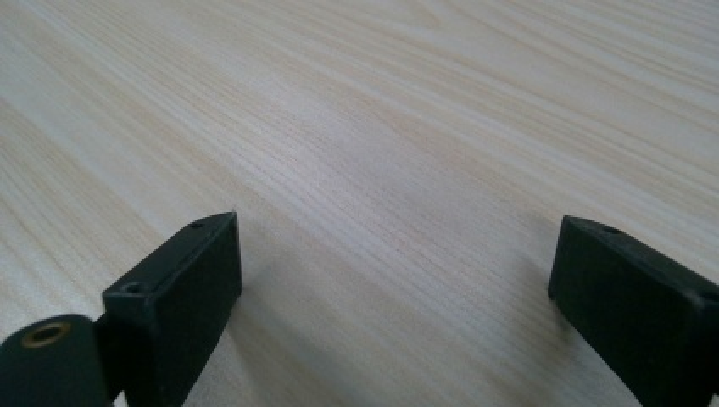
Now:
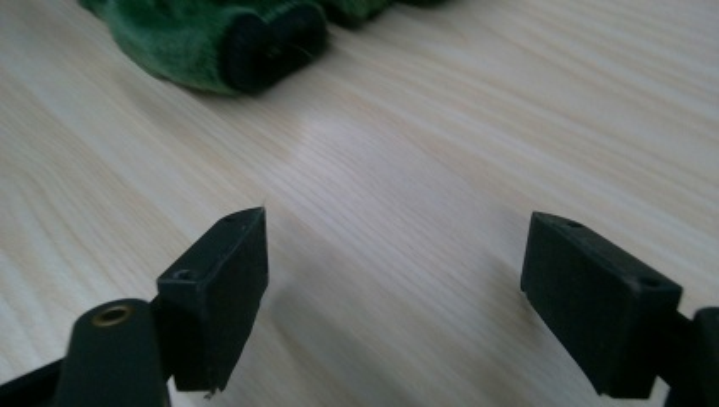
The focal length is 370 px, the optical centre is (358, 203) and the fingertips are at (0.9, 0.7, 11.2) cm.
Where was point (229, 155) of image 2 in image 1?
[192, 136]
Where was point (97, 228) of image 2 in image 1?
[45, 212]
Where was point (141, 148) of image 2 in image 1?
[97, 130]
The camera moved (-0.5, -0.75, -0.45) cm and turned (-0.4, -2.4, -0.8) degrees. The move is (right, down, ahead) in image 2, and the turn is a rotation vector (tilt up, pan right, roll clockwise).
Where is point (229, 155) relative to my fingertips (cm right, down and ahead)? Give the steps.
Same point in image 1: (192, 136)
Lens distortion: small
Corrected for the turn = (192, 136) rotated by (0.4, 2.4, 0.8) degrees = (211, 132)
Disparity in y = 132 - 155 = -23 px
Pixels from centre = 132 - 203 = -71 px
Depth = (focal length × move down - pixels from centre × move ahead) / disparity = (370 × (-0.75) - (-71) × (-0.45)) / (-23) = (-277.5 - 31.95) / (-23) = -309.45 / (-23) = 13.5 cm
Right of the camera = (x - centre x) × depth / focal length = (229 - 358) × 13.5 / 370 = -4.7 cm
Down from the camera = (y - centre y) × depth / focal length = (155 - 203) × 13.5 / 370 = -1.8 cm
From the fingertips = (right, down, depth) - fingertips = (-4.7, -1.8, 13.5) - (0.9, 0.7, 11.2) = (-5.6, -2.5, 2.3) cm
Is that point where the fingertips would close? no
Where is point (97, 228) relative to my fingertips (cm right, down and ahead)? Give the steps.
Same point in image 1: (45, 212)
Lens distortion: small
Corrected for the turn = (45, 212) rotated by (0.4, 2.4, 0.8) degrees = (71, 205)
Disparity in x = 71 - 97 = -26 px
Pixels from centre = 71 - 358 = -287 px
Depth = (focal length × move right - pixels from centre × move ahead) / disparity = (370 × (-0.5) - (-287) × (-0.45)) / (-26) = (-185 - 129.15) / (-26) = -314.15 / (-26) = 12.1 cm
Right of the camera = (x - centre x) × depth / focal length = (97 - 358) × 12.1 / 370 = -8.5 cm
Down from the camera = (y - centre y) × depth / focal length = (228 - 203) × 12.1 / 370 = 0.8 cm
From the fingertips = (right, down, depth) - fingertips = (-8.5, 0.8, 12.1) - (0.9, 0.7, 11.2) = (-9.4, 0.1, 0.9) cm
Is that point where the fingertips would close? no
